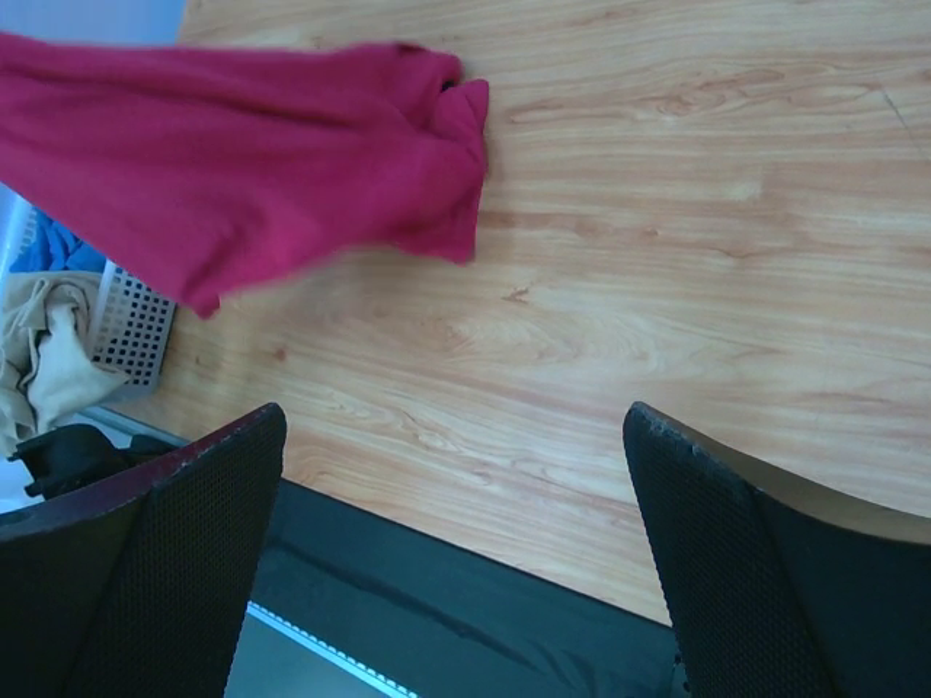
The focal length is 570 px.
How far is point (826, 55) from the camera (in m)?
0.37
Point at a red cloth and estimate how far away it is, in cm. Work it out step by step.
Position in the image: (218, 170)
Opposite edges: (238, 286), (244, 51)
Span in pixels = √((244 − 238)² + (286 − 51)²) = 235 px
True span ≈ 15.7 cm
Depth = focal length × true span ÷ span in pixels = 570 × 15.7 ÷ 235 = 38.1 cm
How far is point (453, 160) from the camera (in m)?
0.45
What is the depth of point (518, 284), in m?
0.45
